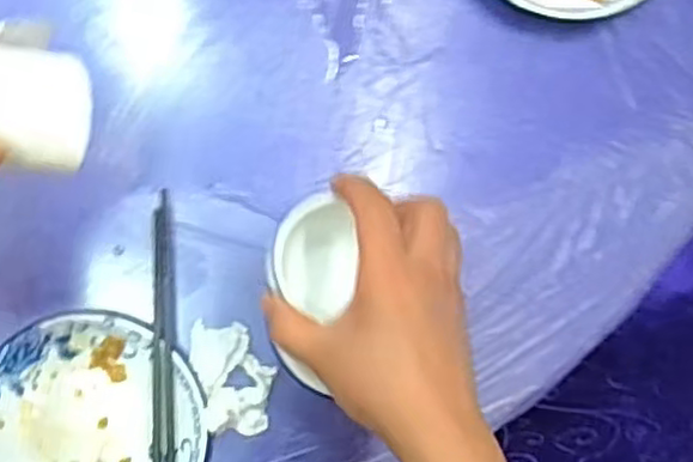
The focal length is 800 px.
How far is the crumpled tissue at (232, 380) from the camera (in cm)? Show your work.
Edges: (236, 321), (237, 435)
Actual size ≈ 7.9 cm
Size in pixels = √((237 − 236)² + (435 − 321)²) = 114 px
Depth = focal length × actual size ÷ size in pixels = 800 × 7.9 ÷ 114 = 55.4 cm
